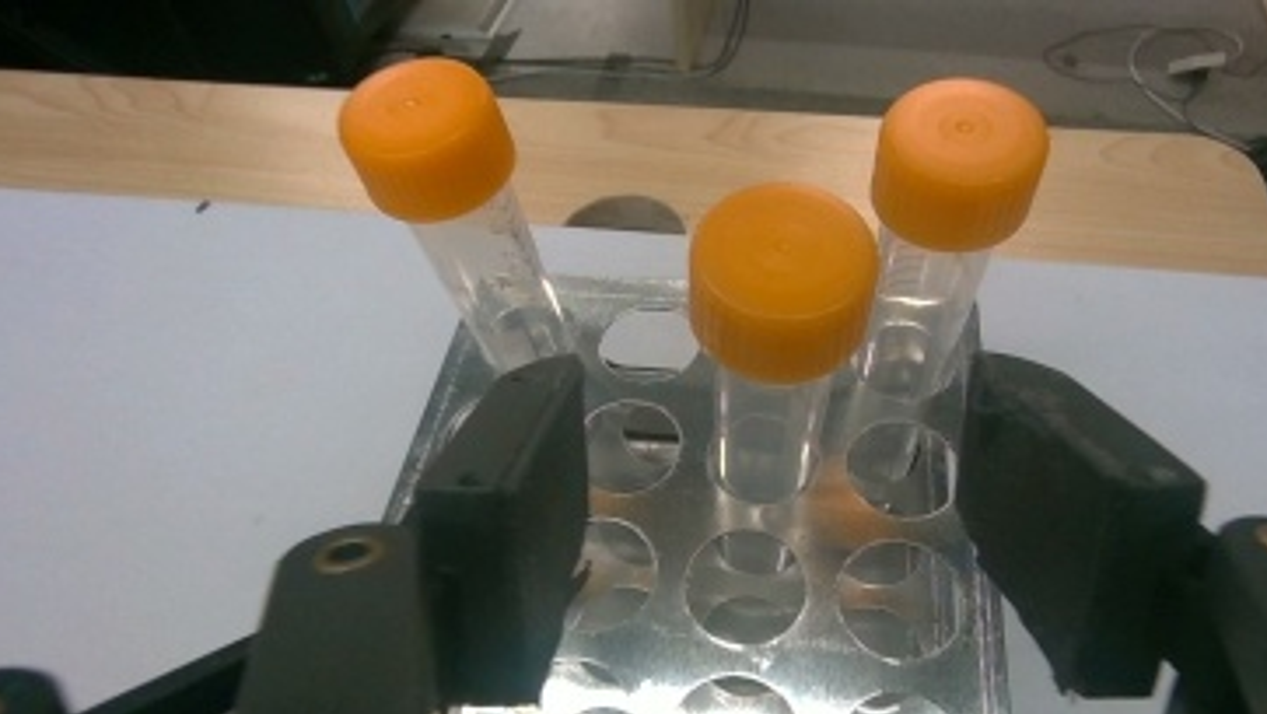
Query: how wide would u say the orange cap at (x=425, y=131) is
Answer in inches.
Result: The orange cap at (x=425, y=131): about 0.8 in.
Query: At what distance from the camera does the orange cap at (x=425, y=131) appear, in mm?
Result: 95 mm, roughly.
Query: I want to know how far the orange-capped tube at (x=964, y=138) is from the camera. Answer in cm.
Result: 9.3 cm.
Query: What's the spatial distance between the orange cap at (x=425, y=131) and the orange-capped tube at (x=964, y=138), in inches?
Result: Roughly 2.6 in in a straight line.
